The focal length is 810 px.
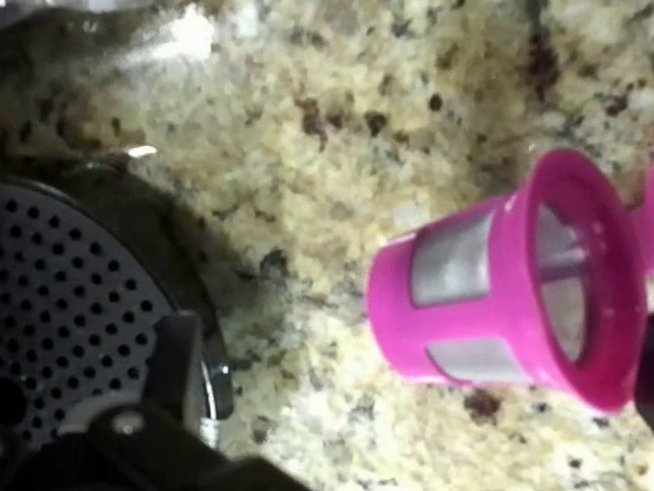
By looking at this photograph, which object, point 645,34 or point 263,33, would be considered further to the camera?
point 263,33

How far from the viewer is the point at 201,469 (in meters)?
0.10

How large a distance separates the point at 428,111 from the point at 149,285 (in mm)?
79

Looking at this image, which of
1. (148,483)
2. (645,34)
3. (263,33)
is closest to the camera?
(148,483)

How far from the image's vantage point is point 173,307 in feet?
0.62

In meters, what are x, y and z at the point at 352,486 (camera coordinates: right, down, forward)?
(0.007, 0.067, 0.226)

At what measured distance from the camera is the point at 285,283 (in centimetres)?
21.8

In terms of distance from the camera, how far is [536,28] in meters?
0.19

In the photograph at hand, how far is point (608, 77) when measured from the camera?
0.616 feet

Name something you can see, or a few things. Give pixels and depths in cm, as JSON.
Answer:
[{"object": "bench", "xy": [357, 54], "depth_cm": 20.0}, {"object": "coffee maker", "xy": [38, 277], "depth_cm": 19.7}]

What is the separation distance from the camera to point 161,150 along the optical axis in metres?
0.22

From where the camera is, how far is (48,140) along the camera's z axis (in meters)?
0.23

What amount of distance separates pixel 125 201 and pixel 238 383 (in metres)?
0.06

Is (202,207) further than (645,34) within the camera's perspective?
Yes

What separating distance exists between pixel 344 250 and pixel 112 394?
6.9cm

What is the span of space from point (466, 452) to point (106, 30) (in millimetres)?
148

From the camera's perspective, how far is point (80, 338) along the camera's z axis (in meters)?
0.20

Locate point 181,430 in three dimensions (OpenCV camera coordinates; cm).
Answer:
(-2.1, 2.7, 11.5)
